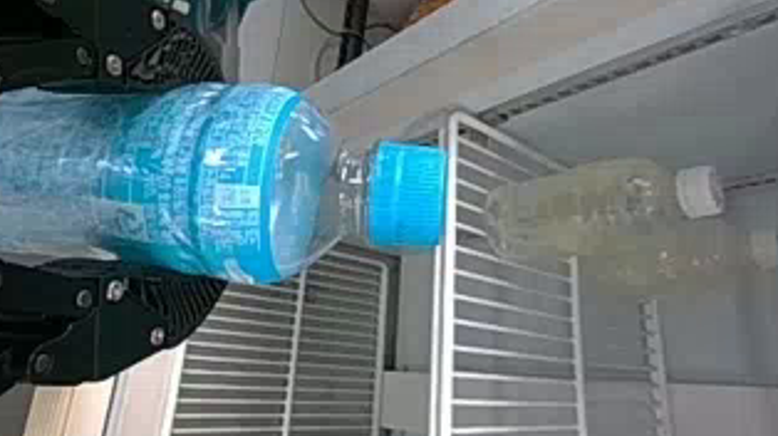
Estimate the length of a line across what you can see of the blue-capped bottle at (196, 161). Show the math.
Actual span ≈ 5.2 cm
Edges: (196, 85), (196, 273)
Span in pixels = 273 − 85 = 188 px
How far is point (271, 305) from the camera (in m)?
0.782
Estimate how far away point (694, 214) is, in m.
0.321
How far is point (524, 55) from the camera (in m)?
0.352
